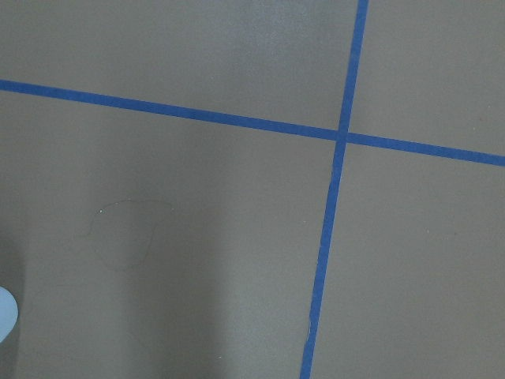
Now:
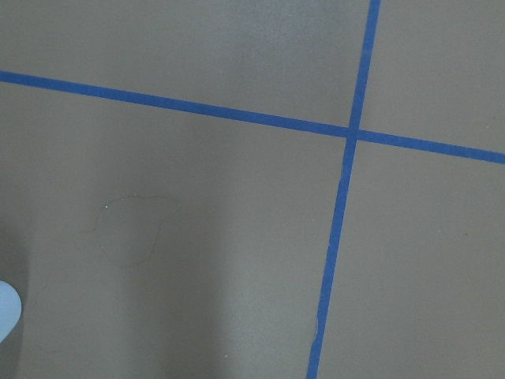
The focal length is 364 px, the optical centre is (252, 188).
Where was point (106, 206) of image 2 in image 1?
[100, 210]
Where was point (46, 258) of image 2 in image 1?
[42, 262]
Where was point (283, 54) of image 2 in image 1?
[273, 60]
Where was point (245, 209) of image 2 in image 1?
[238, 212]
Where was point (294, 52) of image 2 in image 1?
[284, 57]
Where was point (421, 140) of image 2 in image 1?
[409, 142]
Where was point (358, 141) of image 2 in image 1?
[347, 144]
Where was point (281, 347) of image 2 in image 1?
[274, 348]
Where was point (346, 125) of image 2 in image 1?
[336, 128]
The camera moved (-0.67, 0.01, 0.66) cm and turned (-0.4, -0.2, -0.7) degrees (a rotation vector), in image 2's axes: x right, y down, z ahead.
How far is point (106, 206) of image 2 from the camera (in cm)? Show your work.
Same point in image 1: (100, 210)
Lens distortion: small
With the camera's turn undone = (100, 210) rotated by (0.4, 0.2, 0.7) degrees = (101, 206)
Shift in x = 101 - 106 = -5 px, too small to triangulate
Depth by eye ~ 35.2 cm
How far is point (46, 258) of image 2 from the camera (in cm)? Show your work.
Same point in image 1: (42, 262)
Lens distortion: small
With the camera's turn undone = (42, 262) rotated by (0.4, 0.2, 0.7) degrees = (43, 257)
Shift in x = 43 - 46 = -3 px, too small to triangulate
Depth by eye ~ 35.2 cm
